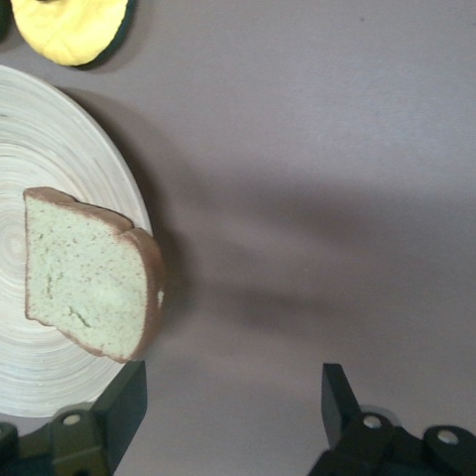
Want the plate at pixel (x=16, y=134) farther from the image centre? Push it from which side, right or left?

right

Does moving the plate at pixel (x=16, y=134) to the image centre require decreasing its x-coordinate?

no

